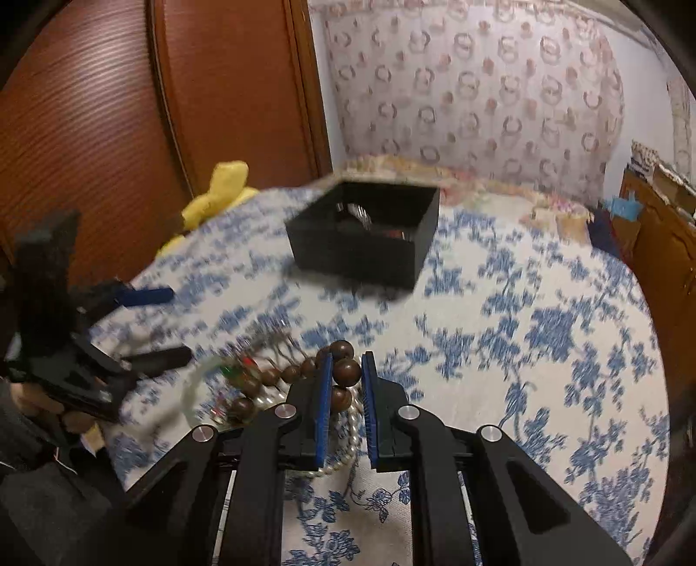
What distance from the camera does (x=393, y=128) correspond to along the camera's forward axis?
182.5cm

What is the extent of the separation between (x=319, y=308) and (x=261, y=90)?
1.13 metres

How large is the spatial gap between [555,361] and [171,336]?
13.94 inches

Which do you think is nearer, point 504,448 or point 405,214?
point 504,448

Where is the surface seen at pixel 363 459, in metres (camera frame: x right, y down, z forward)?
(0.010, 0.098, 0.138)

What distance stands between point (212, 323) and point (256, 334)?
57 mm

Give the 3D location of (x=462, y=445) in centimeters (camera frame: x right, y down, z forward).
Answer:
(3.5, 4.6, 6.7)

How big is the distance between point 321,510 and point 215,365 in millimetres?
144

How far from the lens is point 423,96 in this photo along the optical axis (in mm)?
1524

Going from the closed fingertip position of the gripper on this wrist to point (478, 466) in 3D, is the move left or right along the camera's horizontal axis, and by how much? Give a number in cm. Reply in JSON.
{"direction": "right", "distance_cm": 3.6}

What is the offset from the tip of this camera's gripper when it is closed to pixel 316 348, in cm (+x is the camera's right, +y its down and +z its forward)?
(-2.5, 0.6, 7.5)

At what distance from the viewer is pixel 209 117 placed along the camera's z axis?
725mm

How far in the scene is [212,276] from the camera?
0.987 ft

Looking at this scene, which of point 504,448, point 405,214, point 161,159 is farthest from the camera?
point 161,159

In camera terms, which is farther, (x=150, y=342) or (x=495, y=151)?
(x=495, y=151)

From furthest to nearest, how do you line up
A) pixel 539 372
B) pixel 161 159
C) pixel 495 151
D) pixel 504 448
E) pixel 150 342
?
pixel 495 151
pixel 161 159
pixel 150 342
pixel 539 372
pixel 504 448

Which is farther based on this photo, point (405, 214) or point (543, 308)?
point (405, 214)

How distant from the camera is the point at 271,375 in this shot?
0.15 metres

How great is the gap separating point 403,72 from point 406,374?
2162 millimetres

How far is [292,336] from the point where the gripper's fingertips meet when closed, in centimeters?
9.9

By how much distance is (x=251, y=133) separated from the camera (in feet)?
3.02

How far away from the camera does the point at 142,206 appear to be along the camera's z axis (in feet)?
2.17

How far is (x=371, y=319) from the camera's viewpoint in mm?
221

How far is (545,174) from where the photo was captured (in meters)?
1.41

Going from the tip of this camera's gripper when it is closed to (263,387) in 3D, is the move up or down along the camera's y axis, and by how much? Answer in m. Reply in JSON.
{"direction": "down", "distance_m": 0.021}

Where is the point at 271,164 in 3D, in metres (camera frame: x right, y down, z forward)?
(-0.341, -0.587, 1.084)

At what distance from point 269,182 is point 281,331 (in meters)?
1.08
